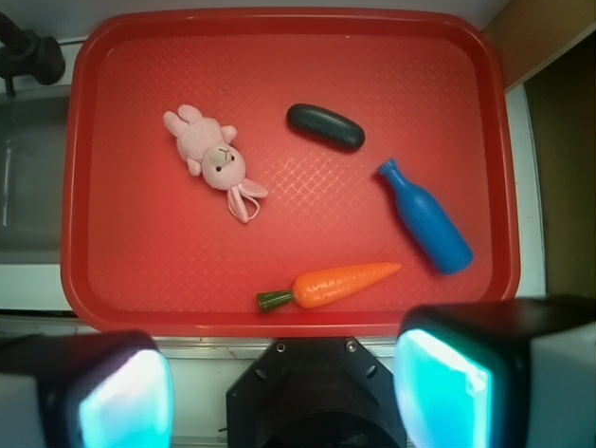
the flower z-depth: Not in view
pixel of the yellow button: Yellow button not visible
distant one of the surface at column 437, row 190, the bunny: The surface at column 437, row 190
the surface at column 138, row 243 distance from viewpoint: 26.7 centimetres
